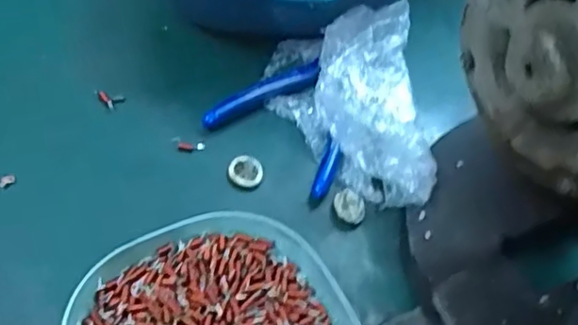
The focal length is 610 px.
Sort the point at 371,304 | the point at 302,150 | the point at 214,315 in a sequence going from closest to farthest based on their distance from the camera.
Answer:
1. the point at 214,315
2. the point at 371,304
3. the point at 302,150

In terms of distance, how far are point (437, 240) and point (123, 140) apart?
19.5cm

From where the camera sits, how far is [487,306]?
303mm

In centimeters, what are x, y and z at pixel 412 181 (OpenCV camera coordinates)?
(6.8, 1.1, 34.3)

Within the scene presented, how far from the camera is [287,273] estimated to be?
0.32m

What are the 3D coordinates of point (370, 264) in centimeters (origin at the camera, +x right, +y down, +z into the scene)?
(4.6, 5.8, 35.1)

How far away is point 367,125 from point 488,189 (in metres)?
0.08

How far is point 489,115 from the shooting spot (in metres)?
0.34

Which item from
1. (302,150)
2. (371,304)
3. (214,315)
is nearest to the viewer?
(214,315)

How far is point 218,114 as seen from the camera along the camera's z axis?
0.38 meters

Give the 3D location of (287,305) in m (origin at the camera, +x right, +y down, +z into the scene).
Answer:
(-0.001, 0.073, 0.312)

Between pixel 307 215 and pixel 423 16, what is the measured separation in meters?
0.21

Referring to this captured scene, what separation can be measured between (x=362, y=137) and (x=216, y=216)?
94mm

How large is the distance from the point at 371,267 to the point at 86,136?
0.628ft

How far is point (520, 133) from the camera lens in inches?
12.46

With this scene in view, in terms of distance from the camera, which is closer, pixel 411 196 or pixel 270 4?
pixel 411 196

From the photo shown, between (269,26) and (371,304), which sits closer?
(371,304)

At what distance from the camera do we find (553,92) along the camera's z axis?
0.900ft

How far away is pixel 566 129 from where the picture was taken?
29.4 centimetres

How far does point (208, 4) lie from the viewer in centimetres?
40.5

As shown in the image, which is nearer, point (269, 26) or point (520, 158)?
point (520, 158)

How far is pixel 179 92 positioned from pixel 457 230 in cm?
19.3

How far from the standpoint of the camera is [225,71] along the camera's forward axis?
0.41 meters
